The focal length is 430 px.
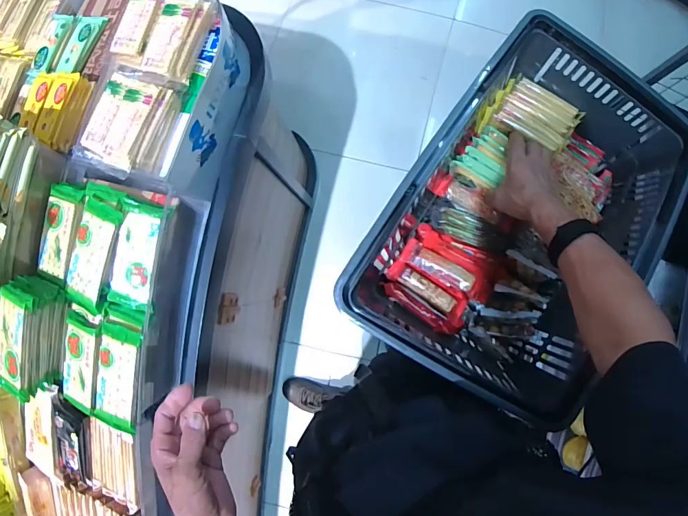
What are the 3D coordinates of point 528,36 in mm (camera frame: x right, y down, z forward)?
(236, -304, 478)

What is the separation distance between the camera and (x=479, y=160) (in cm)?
56.9

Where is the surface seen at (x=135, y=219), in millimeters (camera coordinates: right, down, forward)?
(-265, -40, 483)

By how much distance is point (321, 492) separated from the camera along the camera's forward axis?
0.325 metres

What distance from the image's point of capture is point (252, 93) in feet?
2.008

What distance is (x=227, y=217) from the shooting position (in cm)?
63.3

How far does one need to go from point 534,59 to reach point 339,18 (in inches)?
40.44

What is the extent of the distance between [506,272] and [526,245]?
5.6 cm

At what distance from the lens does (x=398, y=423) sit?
15.27 inches

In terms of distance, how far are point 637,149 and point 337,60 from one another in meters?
1.049

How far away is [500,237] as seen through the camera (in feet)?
1.946

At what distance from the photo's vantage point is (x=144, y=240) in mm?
486

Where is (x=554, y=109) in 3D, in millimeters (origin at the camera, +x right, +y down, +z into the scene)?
(313, -228, 559)

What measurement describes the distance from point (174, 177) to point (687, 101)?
101.7 cm

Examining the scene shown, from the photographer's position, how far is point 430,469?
289 millimetres

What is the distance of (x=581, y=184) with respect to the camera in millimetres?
609
